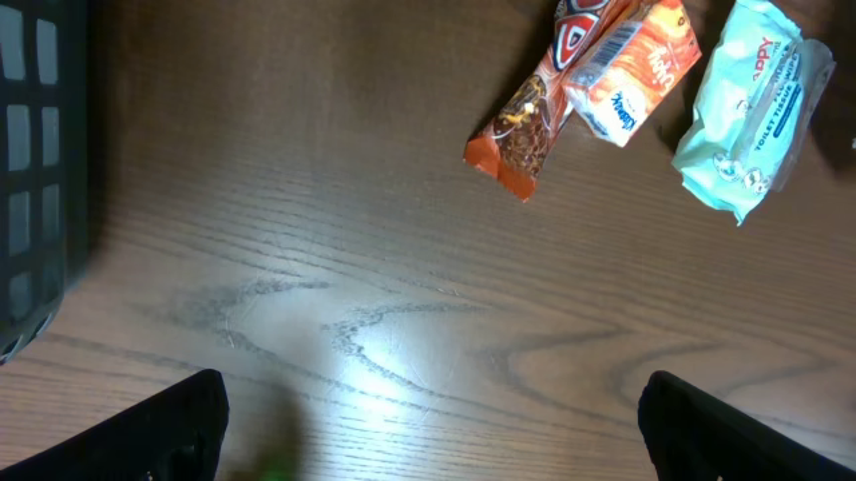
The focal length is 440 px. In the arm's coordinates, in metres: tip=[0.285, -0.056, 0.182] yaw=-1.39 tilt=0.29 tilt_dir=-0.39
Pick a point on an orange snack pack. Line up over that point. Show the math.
Orange snack pack: at (631, 68)
Going straight down, the gripper lands at: (382, 228)
Error right in the picture ≈ 0.135 m
Error up in the picture ≈ 0.096 m
Picture right, in the arm's axes = (cos(yaw), sin(yaw)) = (cos(-1.39), sin(-1.39)) = (0.180, -0.984)
Picture up, in the arm's axes = (-sin(yaw), cos(yaw)) = (0.984, 0.180)
Move = error right · picture right + error up · picture up = 0.135 · (0.180, -0.984) + 0.096 · (0.984, 0.180) = (0.119, -0.116) m
Goal = tip + move = (0.285, -0.056) + (0.119, -0.116) = (0.404, -0.172) m
Length of the move = √(0.119² + (-0.116)²) = 0.166 m
Lined up to begin with (within 0.02 m)? 0.166 ≥ 0.02, so no
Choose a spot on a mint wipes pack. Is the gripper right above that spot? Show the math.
Mint wipes pack: at (768, 74)
Going straight down, the gripper lands at: (382, 228)
Error right in the picture ≈ 0.222 m
Error up in the picture ≈ 0.098 m
Picture right, in the arm's axes = (cos(yaw), sin(yaw)) = (cos(-1.39), sin(-1.39)) = (0.180, -0.984)
Picture up, in the arm's axes = (-sin(yaw), cos(yaw)) = (0.984, 0.180)
Move = error right · picture right + error up · picture up = 0.222 · (0.180, -0.984) + 0.098 · (0.984, 0.180) = (0.136, -0.201) m
Goal = tip + move = (0.285, -0.056) + (0.136, -0.201) = (0.421, -0.257) m
Length of the move = √(0.136² + (-0.201)²) = 0.243 m
Lined up (within 0.02 m)? 0.243 ≥ 0.02, so no
